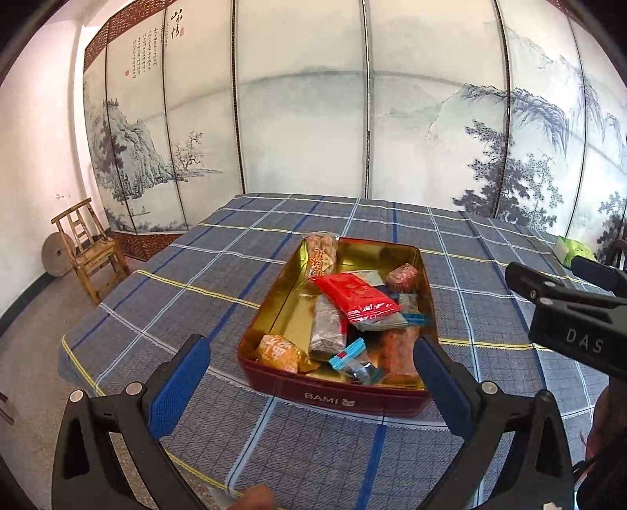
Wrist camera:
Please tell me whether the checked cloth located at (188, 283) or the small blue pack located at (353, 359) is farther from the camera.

The checked cloth.

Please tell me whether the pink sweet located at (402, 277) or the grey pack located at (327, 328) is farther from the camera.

The pink sweet.

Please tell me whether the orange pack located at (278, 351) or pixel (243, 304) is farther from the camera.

Pixel (243, 304).

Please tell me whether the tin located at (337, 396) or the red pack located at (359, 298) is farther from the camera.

The red pack.

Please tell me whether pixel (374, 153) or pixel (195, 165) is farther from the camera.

Pixel (195, 165).

